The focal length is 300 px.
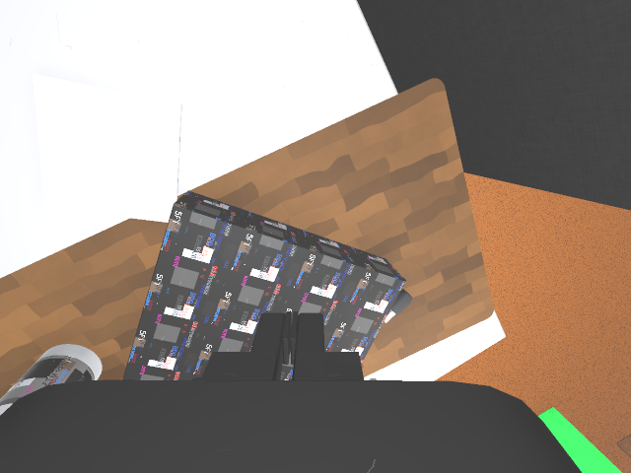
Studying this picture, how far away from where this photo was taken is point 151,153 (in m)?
0.24

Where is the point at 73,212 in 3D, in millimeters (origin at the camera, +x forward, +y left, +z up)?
(249, 199, 20)

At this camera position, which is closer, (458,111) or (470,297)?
(470,297)

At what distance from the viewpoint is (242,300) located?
24.7 centimetres

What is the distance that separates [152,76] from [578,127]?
0.55 metres

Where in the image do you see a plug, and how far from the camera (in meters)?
(399,304), 0.322 meters

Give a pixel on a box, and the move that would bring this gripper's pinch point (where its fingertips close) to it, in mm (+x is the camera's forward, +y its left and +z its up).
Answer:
(247, 280), offset (114, 44, 2)

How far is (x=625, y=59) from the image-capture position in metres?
0.34

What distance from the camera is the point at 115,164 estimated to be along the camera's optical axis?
24.0cm

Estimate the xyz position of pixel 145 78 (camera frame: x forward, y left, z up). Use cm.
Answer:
(22.7, 12.7, 11.8)

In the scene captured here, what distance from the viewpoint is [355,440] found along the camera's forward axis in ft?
0.17

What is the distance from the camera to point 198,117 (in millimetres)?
242

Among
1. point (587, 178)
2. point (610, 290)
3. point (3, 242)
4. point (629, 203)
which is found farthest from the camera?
point (610, 290)

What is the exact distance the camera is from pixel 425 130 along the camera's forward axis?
0.906ft

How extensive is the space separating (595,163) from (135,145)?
59.7 centimetres

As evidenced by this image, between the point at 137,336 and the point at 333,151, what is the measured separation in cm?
22.3

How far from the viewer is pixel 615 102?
379 millimetres

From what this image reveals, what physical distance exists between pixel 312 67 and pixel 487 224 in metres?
1.17

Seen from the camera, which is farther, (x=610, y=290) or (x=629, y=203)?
(x=610, y=290)
